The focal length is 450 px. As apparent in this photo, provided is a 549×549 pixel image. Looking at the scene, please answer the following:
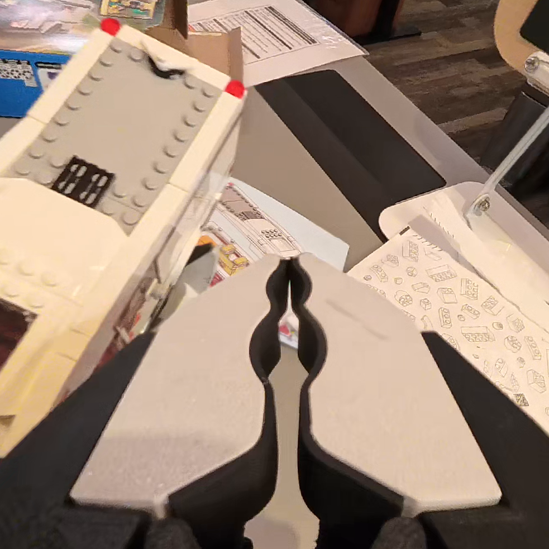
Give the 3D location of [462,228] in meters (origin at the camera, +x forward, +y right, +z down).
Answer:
(0.439, 0.188, -0.046)

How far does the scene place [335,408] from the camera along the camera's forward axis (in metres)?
0.077

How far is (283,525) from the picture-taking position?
29.4 centimetres

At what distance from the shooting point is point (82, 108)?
17.6cm

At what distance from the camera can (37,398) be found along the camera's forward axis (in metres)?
0.133

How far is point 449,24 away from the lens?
282.1cm

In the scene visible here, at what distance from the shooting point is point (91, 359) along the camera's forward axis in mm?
150

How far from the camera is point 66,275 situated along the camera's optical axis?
0.148m

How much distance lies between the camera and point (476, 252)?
43.3 cm

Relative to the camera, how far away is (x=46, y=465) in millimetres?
69

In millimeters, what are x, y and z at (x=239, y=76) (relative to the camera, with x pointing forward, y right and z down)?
(573, -42, -247)
